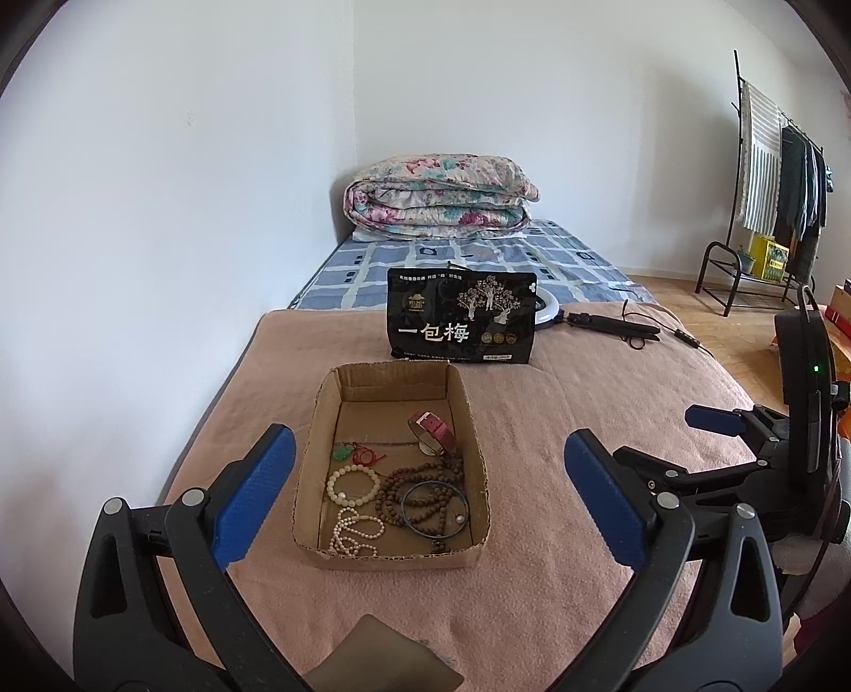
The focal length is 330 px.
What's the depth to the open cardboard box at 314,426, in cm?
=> Roughly 34.4 centimetres
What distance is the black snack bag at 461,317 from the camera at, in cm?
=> Roughly 51.7 centimetres
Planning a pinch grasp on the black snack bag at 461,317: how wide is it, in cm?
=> Roughly 15.0 centimetres
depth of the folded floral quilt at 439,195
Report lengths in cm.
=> Roughly 115.2 centimetres
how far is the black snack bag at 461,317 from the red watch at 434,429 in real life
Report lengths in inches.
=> Roughly 8.7 inches
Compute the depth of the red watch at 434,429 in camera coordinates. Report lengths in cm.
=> Roughly 34.3 centimetres
